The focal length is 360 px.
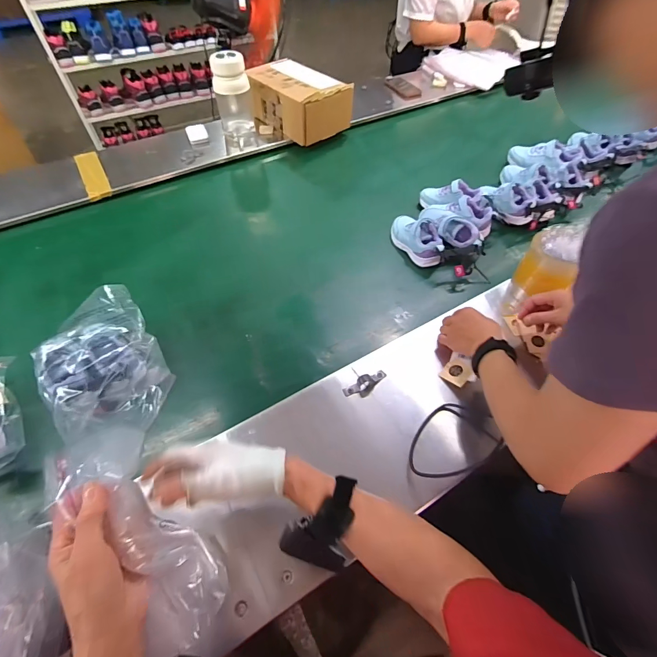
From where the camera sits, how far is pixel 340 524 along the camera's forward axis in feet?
1.216

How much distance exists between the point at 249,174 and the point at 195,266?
361 millimetres

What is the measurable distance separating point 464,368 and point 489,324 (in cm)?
8.5

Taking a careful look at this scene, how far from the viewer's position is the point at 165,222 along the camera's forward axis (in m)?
0.891

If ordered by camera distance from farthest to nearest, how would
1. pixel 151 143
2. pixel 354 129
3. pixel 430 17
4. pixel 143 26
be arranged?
pixel 143 26 → pixel 430 17 → pixel 354 129 → pixel 151 143

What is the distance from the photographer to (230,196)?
0.957 m

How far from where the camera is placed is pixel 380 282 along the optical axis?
81.1 centimetres

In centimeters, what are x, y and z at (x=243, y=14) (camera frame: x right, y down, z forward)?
(-32.4, -119.8, 135.9)

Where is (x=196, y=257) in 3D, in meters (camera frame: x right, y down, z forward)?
(-0.314, -0.168, 0.845)

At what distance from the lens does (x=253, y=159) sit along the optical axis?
1082 mm

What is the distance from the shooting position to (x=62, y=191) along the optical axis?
37.20 inches

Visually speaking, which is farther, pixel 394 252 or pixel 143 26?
pixel 143 26

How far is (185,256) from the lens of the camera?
842 millimetres

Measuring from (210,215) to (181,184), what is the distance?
168 mm

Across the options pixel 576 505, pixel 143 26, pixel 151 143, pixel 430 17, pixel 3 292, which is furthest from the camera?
pixel 143 26

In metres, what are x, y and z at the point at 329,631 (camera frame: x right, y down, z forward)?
(0.002, 0.451, 0.530)

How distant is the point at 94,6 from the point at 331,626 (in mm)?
2393

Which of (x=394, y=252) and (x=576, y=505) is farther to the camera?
(x=394, y=252)

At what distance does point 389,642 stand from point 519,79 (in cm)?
70.0

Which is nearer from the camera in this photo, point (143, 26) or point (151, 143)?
point (151, 143)

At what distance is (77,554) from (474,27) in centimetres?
201.2

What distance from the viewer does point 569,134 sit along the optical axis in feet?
3.522

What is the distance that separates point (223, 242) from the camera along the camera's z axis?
878mm
